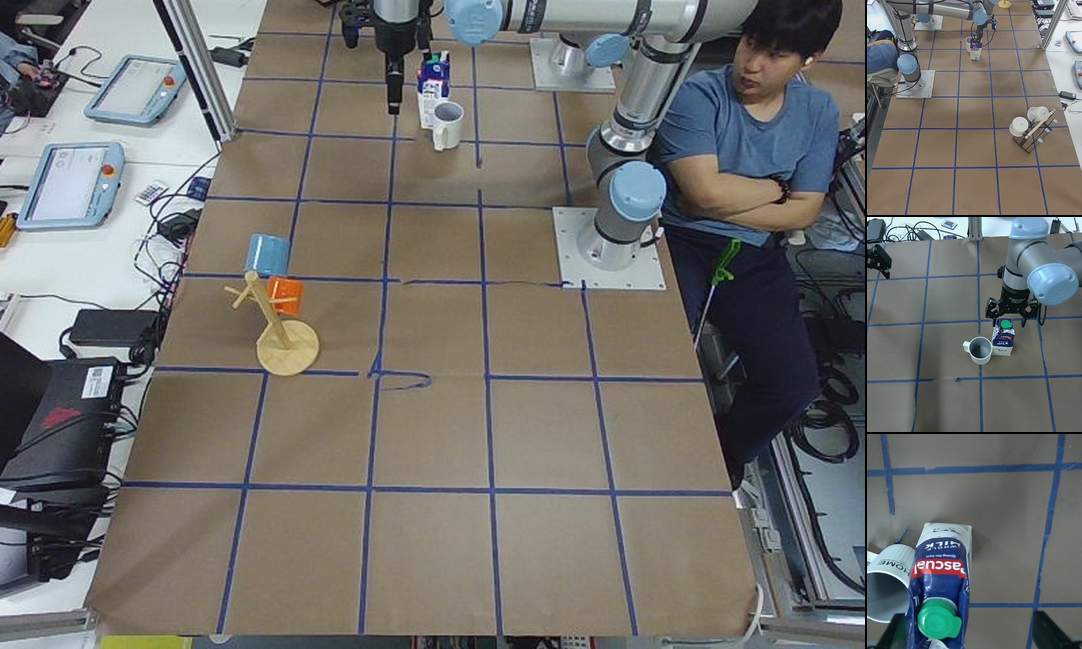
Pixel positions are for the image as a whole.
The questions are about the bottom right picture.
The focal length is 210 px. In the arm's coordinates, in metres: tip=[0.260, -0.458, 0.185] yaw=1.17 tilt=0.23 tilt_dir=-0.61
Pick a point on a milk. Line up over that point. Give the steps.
Milk: at (942, 569)
Spot straight below the gripper: (968, 610)
Offset right in the image ≈ -0.021 m
Offset up in the image ≈ 0.030 m
Image right, in the arm's axes = (cos(yaw), sin(yaw)) = (cos(1.17), sin(1.17)) = (0.390, 0.921)
Image up, in the arm's axes = (-sin(yaw), cos(yaw)) = (-0.921, 0.390)
Move = offset right × image right + offset up × image up = -0.021 × (0.390, 0.921) + 0.030 × (-0.921, 0.390) = (-0.036, -0.008) m
Goal = tip + move = (0.260, -0.458) + (-0.036, -0.008) = (0.224, -0.466) m
Distance to move = √((-0.036)² + (-0.008)²) = 0.037 m
Lined up before moving (within 0.02 m)? 0.037 ≥ 0.02, so no
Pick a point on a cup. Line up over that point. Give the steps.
Cup: at (880, 590)
Spot straight below the gripper: (968, 610)
Offset right in the image ≈ -0.134 m
Offset up in the image ≈ -0.070 m, ignoring height (the point only appears above the landing spot because of the viewpoint)
Image right, in the arm's axes = (cos(yaw), sin(yaw)) = (cos(1.17), sin(1.17)) = (0.390, 0.921)
Image up, in the arm's axes = (-sin(yaw), cos(yaw)) = (-0.921, 0.390)
Move = offset right × image right + offset up × image up = -0.134 × (0.390, 0.921) + (-0.070) × (-0.921, 0.390) = (0.012, -0.151) m
Goal = tip + move = (0.260, -0.458) + (0.012, -0.151) = (0.272, -0.609) m
Distance to move = √(0.012² + (-0.151)²) = 0.151 m
Lined up before moving (within 0.02 m)? 0.151 ≥ 0.02, so no
